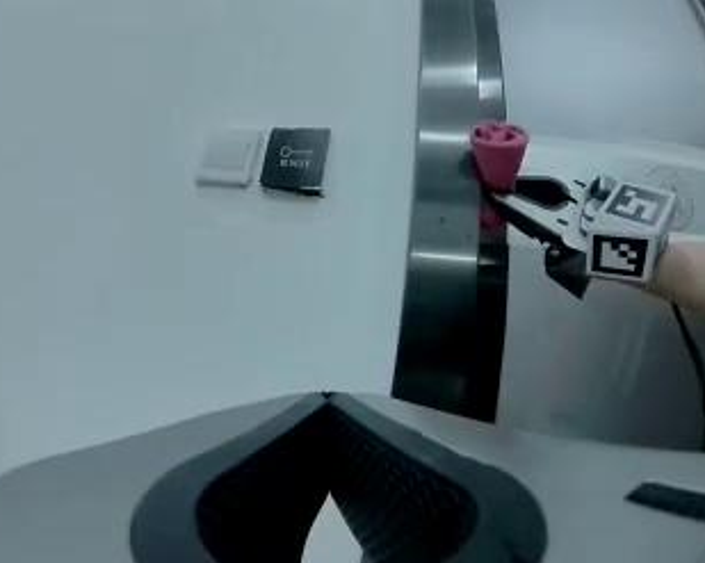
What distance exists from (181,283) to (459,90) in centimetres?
44.6

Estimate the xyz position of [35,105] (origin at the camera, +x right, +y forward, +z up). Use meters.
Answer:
(-0.700, 0.512, 0.350)

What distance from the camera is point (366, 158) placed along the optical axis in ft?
1.39

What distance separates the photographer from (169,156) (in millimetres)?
458

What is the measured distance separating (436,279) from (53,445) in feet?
2.08

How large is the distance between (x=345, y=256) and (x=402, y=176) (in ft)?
0.41

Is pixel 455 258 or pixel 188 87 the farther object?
pixel 188 87

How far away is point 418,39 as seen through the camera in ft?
1.42

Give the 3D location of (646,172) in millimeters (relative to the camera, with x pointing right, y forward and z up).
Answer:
(594, 553, 188)

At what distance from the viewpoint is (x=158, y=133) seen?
465 mm

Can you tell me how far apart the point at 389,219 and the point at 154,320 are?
343 mm

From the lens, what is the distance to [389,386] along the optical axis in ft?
1.29

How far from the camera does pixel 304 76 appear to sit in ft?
1.46

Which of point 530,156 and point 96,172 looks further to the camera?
point 530,156

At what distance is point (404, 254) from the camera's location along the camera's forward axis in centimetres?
40.8

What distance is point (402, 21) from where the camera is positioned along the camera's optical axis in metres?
0.44

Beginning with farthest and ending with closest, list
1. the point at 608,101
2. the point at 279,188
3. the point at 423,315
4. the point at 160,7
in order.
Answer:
1. the point at 608,101
2. the point at 160,7
3. the point at 279,188
4. the point at 423,315

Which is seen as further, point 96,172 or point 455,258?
point 96,172

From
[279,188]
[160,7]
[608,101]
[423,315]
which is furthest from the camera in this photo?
[608,101]

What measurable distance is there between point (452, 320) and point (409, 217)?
0.12 metres

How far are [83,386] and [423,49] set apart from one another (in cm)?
69.7

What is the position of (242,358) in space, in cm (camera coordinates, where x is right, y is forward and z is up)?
(-13.3, 41.9, -9.9)

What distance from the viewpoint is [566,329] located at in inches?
21.59
